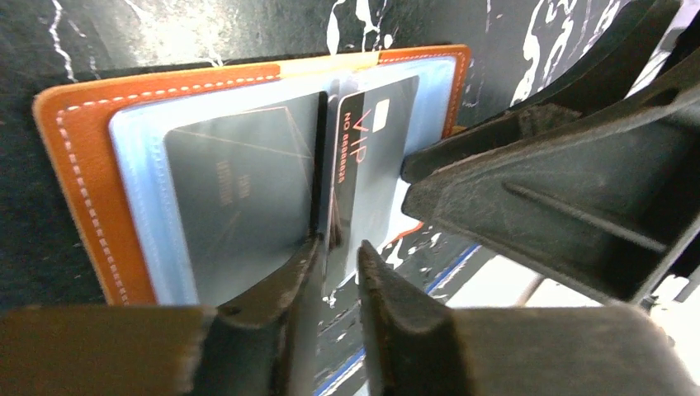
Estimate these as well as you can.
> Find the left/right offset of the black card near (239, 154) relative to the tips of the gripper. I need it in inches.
1.1 inches to the left
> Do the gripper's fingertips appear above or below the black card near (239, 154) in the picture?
below
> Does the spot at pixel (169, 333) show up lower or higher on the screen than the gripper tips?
lower
